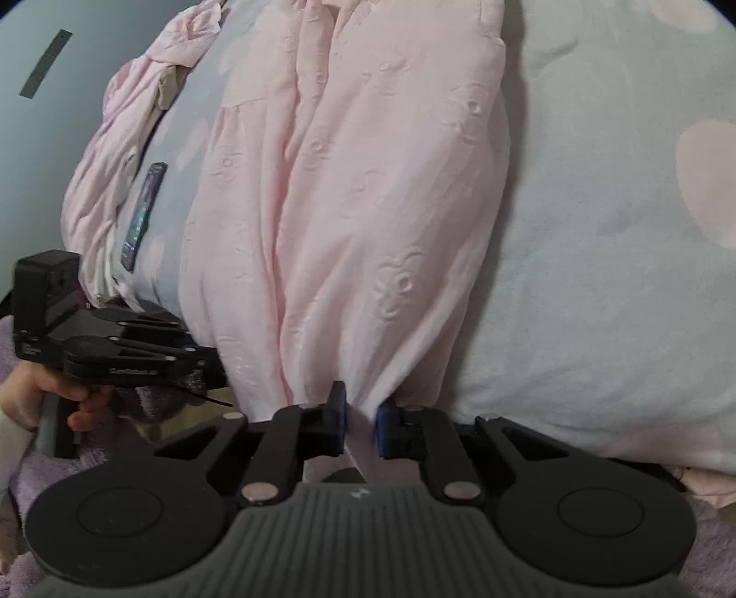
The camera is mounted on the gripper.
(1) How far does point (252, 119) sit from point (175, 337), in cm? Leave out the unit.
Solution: 19.3
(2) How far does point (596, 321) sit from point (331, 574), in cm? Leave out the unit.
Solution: 14.6
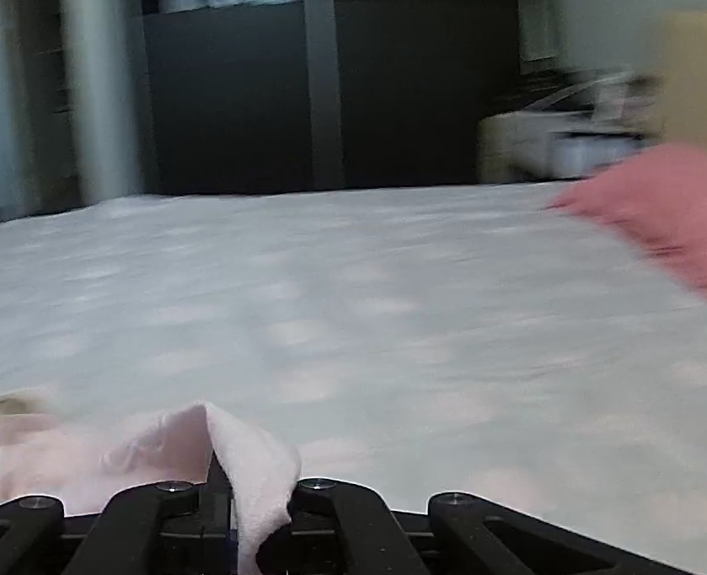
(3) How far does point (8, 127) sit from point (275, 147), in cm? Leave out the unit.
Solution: 171.2
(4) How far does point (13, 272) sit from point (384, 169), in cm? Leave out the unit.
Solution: 154.5
